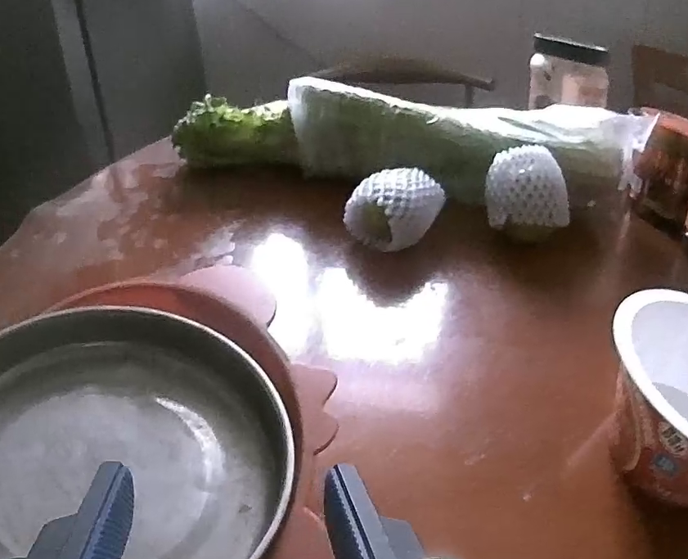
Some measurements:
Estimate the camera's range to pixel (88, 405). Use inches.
about 6.8 in
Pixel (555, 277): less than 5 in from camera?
no
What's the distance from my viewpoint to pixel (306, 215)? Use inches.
about 15.3 in
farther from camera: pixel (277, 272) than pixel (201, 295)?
yes
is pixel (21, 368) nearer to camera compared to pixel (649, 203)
yes
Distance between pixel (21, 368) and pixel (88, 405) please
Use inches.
about 1.4 in
